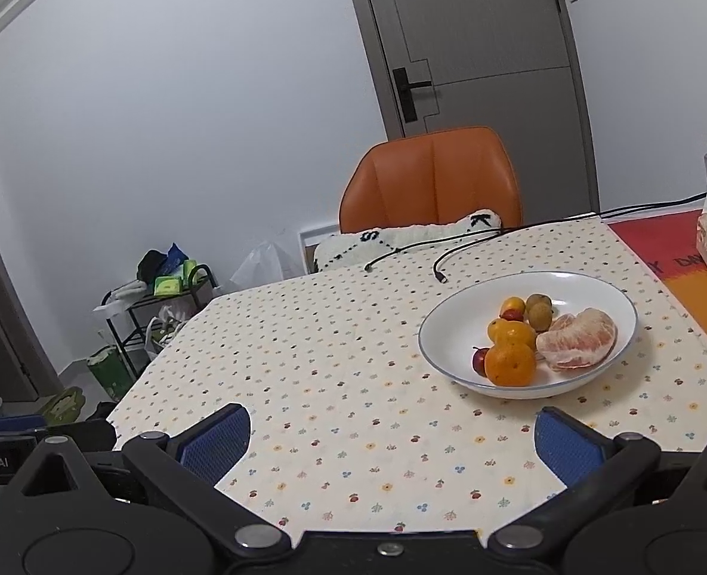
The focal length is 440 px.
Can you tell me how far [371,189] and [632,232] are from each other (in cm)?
69.5

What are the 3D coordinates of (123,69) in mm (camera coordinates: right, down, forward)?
(-1167, -1084, 1817)

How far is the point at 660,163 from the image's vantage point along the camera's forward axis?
113.7 centimetres

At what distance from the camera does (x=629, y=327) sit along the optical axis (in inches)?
13.12

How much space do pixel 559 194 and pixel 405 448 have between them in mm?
1820

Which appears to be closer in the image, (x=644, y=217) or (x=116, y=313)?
(x=644, y=217)

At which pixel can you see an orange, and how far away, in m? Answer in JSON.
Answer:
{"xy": [509, 365], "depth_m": 0.340}

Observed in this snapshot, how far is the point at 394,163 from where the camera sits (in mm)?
1130

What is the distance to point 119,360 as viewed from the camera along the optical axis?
214.1cm

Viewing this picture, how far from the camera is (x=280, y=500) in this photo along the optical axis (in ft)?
1.050

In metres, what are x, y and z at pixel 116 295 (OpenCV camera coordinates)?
(-1.227, 0.031, 2.063)

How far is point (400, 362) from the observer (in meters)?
0.456

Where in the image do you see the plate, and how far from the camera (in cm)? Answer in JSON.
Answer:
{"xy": [610, 305], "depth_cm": 38.0}

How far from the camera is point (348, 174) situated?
1.931 metres

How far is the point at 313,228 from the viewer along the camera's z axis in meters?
2.049

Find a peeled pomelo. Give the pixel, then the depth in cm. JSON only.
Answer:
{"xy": [577, 339], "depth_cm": 33.5}

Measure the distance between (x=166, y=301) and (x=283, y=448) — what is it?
1887 mm

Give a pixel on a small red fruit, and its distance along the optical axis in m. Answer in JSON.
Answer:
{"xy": [479, 360], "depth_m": 0.382}

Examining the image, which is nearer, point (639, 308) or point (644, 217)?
point (639, 308)

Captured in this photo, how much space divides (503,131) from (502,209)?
3.274 ft

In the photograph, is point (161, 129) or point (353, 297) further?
point (161, 129)
